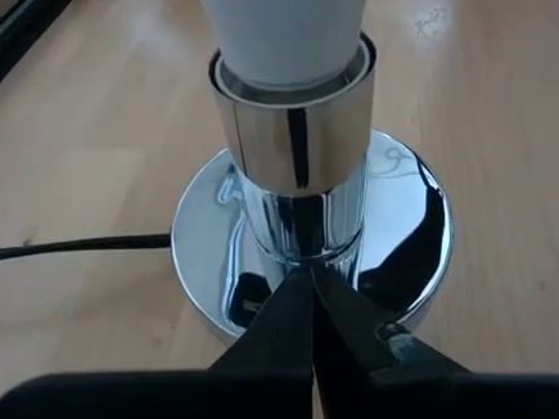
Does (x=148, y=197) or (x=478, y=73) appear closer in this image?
(x=148, y=197)

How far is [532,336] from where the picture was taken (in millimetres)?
132

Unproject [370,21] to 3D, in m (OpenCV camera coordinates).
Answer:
(0.057, -0.118, 0.262)

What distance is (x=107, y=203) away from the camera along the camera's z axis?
19.1cm

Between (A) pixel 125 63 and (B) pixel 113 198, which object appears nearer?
(B) pixel 113 198

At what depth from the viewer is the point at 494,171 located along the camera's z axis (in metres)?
0.175

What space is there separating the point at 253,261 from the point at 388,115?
11.0 cm

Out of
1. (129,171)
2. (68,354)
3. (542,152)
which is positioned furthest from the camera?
(129,171)

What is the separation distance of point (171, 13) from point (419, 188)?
0.240m

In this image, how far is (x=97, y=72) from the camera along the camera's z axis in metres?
0.266

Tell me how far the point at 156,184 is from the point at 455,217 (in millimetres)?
132

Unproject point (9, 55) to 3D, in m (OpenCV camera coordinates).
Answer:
(-0.180, -0.102, 0.273)

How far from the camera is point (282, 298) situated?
83mm

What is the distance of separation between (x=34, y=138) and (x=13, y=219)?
59mm

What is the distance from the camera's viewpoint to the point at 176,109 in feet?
0.754

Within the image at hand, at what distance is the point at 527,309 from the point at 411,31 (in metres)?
0.178

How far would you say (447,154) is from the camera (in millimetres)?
184

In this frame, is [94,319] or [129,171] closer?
[94,319]

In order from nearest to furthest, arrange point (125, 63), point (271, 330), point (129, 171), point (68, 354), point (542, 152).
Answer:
point (271, 330)
point (68, 354)
point (542, 152)
point (129, 171)
point (125, 63)

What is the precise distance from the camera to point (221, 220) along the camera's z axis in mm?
157

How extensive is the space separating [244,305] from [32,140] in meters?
0.173

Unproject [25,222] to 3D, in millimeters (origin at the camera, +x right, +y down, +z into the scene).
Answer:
(-118, 6, 190)

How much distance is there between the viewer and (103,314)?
15.6 centimetres
